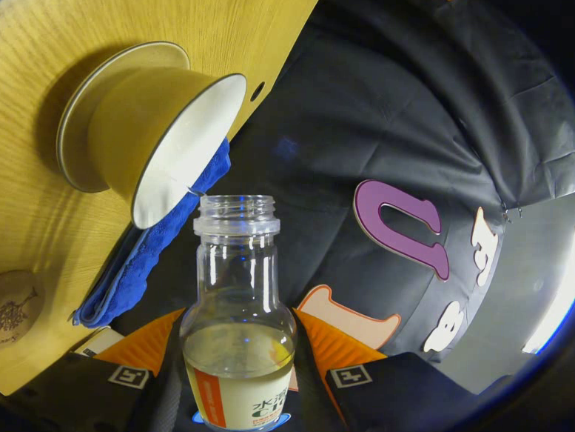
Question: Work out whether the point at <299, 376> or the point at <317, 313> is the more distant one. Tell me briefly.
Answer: The more distant is the point at <317, 313>.

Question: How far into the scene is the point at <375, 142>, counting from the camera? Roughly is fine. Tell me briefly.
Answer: That's 60 cm.

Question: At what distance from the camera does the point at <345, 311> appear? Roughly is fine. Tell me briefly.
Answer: The camera is 50 cm from the point at <345, 311>.

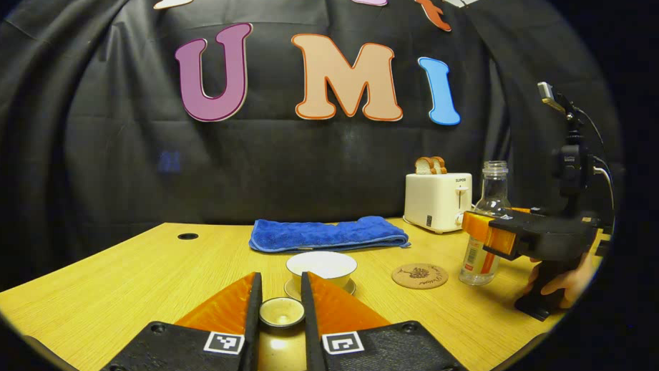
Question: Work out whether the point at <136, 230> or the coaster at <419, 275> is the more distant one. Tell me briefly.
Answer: The more distant is the point at <136, 230>.

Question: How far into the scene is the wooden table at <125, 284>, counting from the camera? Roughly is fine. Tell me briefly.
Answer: That's 19 cm.

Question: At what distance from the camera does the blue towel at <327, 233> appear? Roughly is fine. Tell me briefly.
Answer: The camera is 45 cm from the blue towel at <327, 233>.

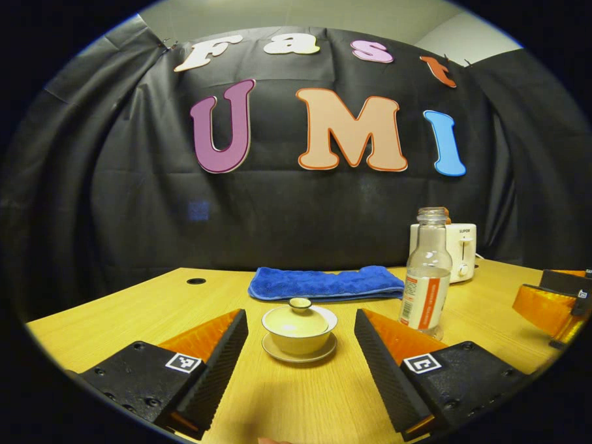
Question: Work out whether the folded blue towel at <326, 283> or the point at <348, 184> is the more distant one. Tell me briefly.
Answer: The more distant is the point at <348, 184>.

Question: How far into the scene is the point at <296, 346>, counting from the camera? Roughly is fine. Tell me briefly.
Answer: That's 19 cm.

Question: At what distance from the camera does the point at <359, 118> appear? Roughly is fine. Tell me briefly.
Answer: The camera is 54 cm from the point at <359, 118>.

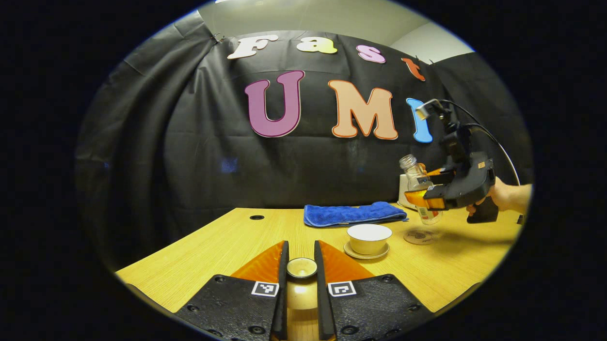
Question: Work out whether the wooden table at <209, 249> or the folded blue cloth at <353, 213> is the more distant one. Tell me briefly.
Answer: The more distant is the folded blue cloth.

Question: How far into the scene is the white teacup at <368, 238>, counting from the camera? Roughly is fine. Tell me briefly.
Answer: That's 23 cm.

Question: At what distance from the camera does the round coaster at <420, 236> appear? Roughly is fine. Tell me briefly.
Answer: The camera is 27 cm from the round coaster at <420, 236>.

